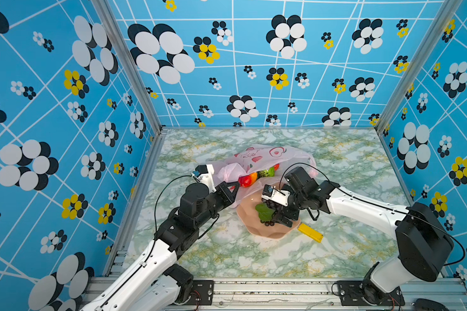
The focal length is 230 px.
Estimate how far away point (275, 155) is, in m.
0.906
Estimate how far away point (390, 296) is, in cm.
74.1
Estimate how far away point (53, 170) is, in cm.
64.0
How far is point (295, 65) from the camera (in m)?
0.994
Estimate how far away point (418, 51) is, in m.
0.932
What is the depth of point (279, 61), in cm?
98.6
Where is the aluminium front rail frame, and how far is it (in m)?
(437, 301), 0.716 m
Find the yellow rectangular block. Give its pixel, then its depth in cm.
(314, 234), 86.8 cm
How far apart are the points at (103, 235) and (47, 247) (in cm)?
23.5
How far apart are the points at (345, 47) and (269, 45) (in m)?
0.312
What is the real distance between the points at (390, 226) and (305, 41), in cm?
74.4
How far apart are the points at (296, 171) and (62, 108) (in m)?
0.696
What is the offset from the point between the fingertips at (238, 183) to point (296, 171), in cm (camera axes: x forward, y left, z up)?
-6.8, -17.6, 4.7
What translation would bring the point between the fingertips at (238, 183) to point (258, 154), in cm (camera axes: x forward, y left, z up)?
17.6, -6.9, 9.0
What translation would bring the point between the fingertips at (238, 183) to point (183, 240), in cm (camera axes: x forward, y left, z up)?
-21.9, 11.1, -10.1
